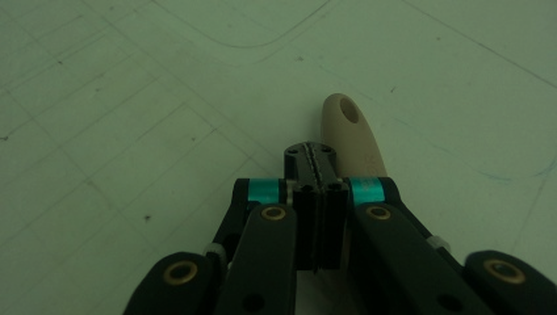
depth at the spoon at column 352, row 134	9.5 centimetres
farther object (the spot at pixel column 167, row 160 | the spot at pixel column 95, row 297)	the spot at pixel column 167, row 160
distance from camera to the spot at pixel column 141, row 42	13.9 centimetres
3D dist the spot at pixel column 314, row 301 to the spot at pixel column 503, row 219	8.3 centimetres
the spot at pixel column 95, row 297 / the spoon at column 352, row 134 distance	10.0 centimetres
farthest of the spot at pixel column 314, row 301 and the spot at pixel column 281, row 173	the spot at pixel column 281, row 173
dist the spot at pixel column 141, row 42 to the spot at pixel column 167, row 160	6.7 centimetres
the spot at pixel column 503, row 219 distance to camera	11.2 centimetres
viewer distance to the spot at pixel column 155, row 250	9.9 centimetres
